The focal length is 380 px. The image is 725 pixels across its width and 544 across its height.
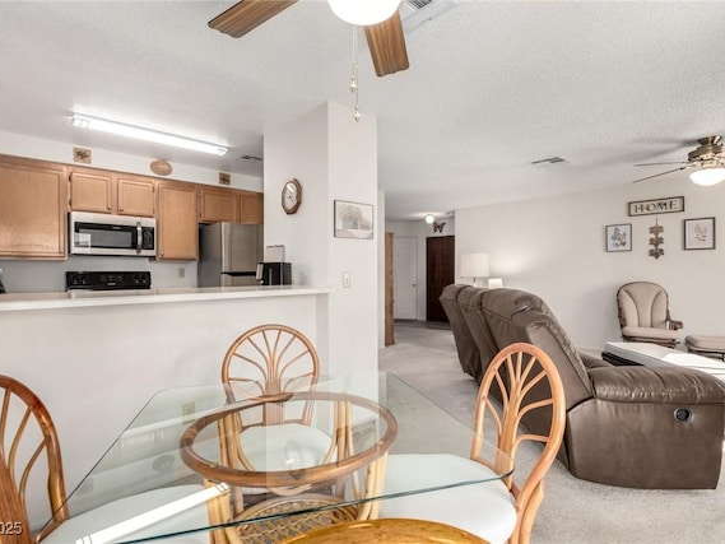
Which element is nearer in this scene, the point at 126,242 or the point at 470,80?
the point at 470,80

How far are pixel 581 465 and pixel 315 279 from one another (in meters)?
1.97

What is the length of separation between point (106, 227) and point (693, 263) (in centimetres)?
673

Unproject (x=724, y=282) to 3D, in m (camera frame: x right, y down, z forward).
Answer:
(4.34, 0.12, 4.63)

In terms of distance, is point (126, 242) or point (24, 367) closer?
point (24, 367)

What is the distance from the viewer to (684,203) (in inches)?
193

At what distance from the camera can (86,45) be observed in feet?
6.36

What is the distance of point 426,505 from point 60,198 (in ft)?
12.9

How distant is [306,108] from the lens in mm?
2749

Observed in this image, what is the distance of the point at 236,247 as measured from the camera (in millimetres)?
3921

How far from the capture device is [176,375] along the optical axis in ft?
7.12

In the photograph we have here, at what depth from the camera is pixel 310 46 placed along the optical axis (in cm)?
197

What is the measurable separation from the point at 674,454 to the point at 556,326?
89 cm

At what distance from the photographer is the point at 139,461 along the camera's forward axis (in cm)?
119

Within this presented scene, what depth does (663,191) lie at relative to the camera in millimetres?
5086

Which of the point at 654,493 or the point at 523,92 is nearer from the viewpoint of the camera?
the point at 654,493

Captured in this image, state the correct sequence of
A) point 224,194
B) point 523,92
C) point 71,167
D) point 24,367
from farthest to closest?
point 224,194 > point 71,167 > point 523,92 > point 24,367

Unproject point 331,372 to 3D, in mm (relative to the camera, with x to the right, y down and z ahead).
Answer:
(-219, 713, 2697)

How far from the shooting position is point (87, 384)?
187 cm

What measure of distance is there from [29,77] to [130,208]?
5.35 ft

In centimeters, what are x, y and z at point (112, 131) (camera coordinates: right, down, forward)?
(-198, -111, 298)

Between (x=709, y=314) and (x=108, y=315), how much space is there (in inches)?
245

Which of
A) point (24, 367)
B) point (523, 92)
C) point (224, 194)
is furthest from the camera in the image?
point (224, 194)
